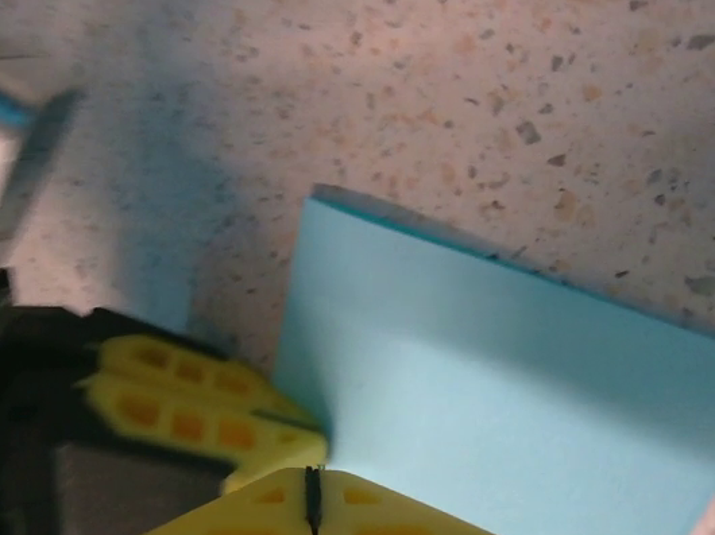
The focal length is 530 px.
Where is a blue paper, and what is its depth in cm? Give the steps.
Position in the image: (560, 418)
Endpoints: (279, 349), (709, 501)
Apparent span = √((709 - 279)² + (501 - 349)²) = 456 px
True span ≈ 10.0 cm
Depth = focal length × true span / apparent span = 530 × 10.0 / 456 = 11.6 cm
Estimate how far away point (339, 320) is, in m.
0.135
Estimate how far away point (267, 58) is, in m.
0.133
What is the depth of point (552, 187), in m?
0.100
